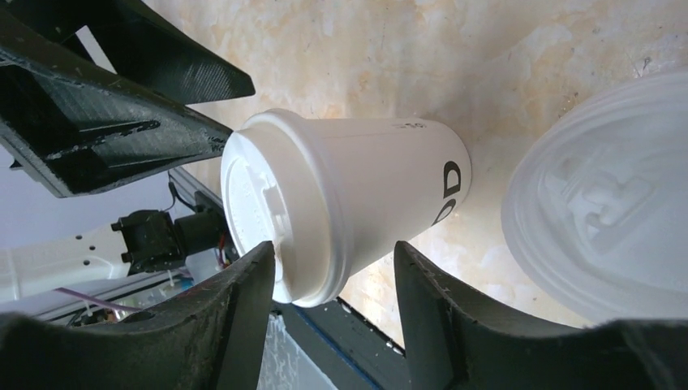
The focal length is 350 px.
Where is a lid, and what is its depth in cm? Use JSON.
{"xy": [595, 205], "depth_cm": 12.6}
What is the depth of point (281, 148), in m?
0.130
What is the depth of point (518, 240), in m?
0.142
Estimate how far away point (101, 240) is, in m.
0.455
